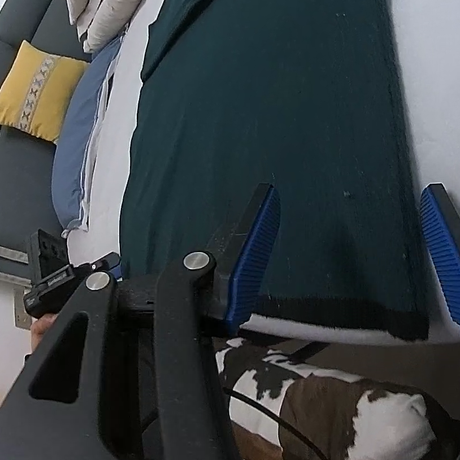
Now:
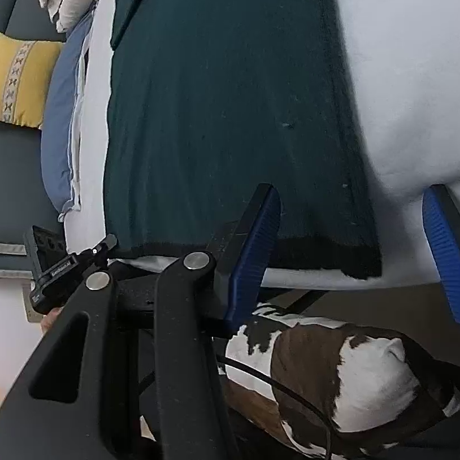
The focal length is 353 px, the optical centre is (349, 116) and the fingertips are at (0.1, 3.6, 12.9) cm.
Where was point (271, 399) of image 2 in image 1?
[275, 444]
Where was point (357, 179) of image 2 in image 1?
[414, 252]
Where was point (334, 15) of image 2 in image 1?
[399, 91]
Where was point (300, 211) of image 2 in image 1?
[351, 277]
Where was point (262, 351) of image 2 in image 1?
[272, 397]
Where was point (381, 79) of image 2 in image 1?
[448, 162]
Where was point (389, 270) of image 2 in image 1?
[432, 333]
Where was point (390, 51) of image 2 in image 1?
[457, 135]
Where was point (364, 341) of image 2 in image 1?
[383, 395]
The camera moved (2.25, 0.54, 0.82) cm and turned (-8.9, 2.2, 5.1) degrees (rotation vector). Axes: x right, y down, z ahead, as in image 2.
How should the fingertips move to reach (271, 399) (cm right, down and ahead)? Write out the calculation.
Match in image 1: (275, 444)
Lens distortion: too large to triangulate
Depth by eye ≈ 24.2 cm
Right of the camera ≈ -7.3 cm
Down from the camera ≈ 26.3 cm
Offset = (right, down, depth) - fingertips = (-7.3, 26.3, 24.2) - (0.1, 3.6, 12.9) = (-7.4, 22.7, 11.3) cm
Is that point where the fingertips would close? no
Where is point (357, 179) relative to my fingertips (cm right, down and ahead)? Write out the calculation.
Match in image 1: (414, 252)
Lens distortion: too large to triangulate
Depth by eye ≈ 15.0 cm
Right of the camera = (x - centre x) * depth / focal length = (357 - 349) * 15.0 / 353 = 0.3 cm
Down from the camera = (y - centre y) * depth / focal length = (179 - 116) * 15.0 / 353 = 2.7 cm
Offset = (right, down, depth) - fingertips = (0.3, 2.7, 15.0) - (0.1, 3.6, 12.9) = (0.2, -0.9, 2.1) cm
Is that point where the fingertips would close? no
